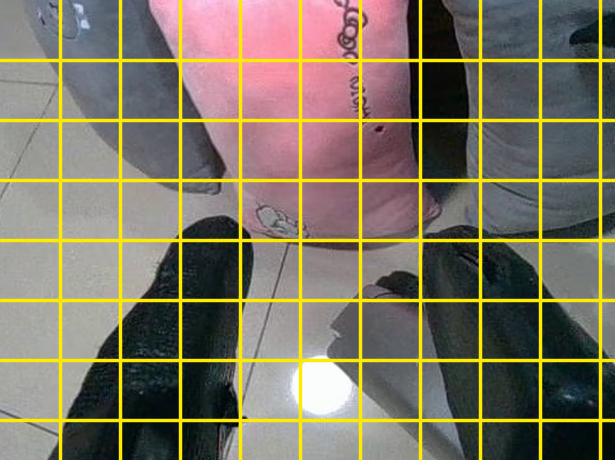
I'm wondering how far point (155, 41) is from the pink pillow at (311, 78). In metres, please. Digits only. 0.208
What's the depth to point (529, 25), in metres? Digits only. 0.401
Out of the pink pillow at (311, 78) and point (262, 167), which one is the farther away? point (262, 167)
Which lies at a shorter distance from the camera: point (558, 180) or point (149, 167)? point (558, 180)
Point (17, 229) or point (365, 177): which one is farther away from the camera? point (17, 229)
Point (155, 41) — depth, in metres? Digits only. 0.551
